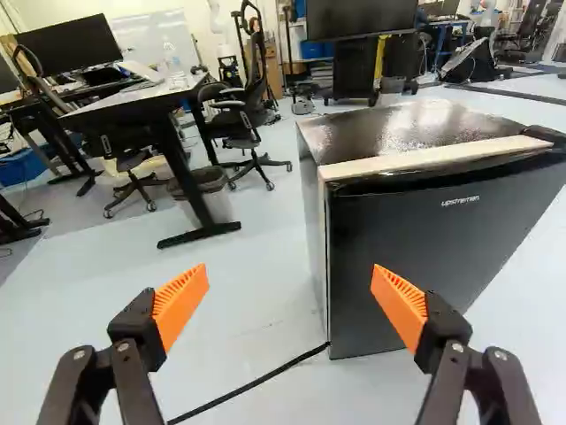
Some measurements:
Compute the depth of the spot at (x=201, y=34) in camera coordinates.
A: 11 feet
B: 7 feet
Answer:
A
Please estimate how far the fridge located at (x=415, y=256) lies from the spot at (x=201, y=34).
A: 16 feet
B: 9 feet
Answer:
A
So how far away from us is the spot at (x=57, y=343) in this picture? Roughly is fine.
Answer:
3 feet
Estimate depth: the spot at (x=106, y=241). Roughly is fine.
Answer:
5 feet
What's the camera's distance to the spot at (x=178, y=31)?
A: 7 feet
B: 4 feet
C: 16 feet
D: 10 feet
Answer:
D
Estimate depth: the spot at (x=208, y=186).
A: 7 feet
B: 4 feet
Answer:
B
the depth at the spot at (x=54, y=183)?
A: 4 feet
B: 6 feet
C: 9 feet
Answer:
C
